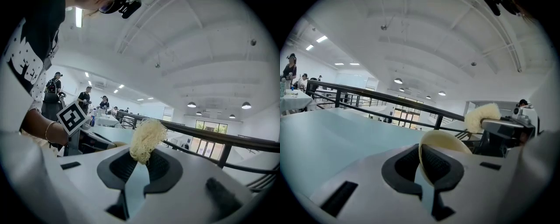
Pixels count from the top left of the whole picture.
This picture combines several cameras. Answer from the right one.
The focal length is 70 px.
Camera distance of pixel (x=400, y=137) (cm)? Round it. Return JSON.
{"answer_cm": 44}

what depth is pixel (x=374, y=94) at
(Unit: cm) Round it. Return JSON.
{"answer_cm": 62}

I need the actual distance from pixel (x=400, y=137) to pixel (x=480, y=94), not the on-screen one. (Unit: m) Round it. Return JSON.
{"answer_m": 4.41}

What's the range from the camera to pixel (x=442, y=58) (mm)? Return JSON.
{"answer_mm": 2826}

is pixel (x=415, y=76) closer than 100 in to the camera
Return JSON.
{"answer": false}

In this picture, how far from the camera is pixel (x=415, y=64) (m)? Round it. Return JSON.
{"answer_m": 3.77}

